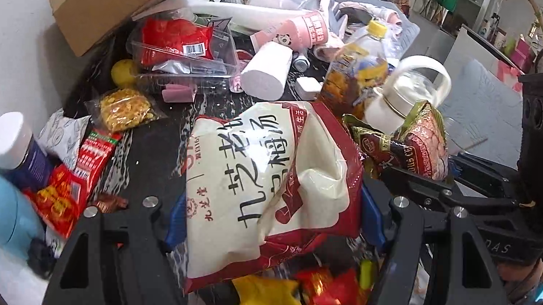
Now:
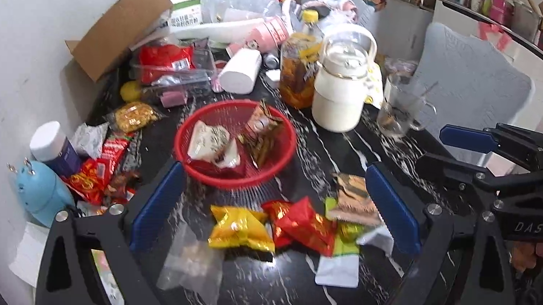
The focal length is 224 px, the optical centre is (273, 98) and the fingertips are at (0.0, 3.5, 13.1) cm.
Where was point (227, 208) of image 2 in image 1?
[253, 279]
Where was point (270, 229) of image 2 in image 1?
[301, 300]
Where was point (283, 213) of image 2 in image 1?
[323, 288]
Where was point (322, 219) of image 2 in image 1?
[362, 291]
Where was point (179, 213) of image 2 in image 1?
[183, 269]
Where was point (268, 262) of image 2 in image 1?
out of view
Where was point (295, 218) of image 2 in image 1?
[338, 295]
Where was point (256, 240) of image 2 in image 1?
out of view
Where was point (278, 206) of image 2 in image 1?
[318, 279]
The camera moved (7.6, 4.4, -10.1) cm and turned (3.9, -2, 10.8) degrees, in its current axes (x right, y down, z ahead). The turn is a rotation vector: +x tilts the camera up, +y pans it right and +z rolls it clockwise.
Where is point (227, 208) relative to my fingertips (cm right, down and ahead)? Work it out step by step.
Match in image 1: (253, 279)
Lens distortion: too large to triangulate
Estimated depth: about 24.1 cm
Right of the camera: about -5.5 cm
Down from the camera: about 13.2 cm
From the fingertips = (right, down, depth) - fingertips = (-5.5, 13.2, 24.1) - (0.0, 3.5, 13.1) = (-5.5, 9.7, 11.0) cm
Between the fingers? no
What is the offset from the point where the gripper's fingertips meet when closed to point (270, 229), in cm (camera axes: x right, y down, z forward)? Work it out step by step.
Match in image 1: (301, 300)
Lens distortion: too large to triangulate
Estimated depth: about 24.0 cm
Right of the camera: about -0.4 cm
Down from the camera: about 16.0 cm
From the fingertips = (right, down, depth) - fingertips = (-0.4, 16.0, 24.0) - (0.0, 3.5, 13.1) = (-0.4, 12.5, 10.9) cm
Between the fingers? no
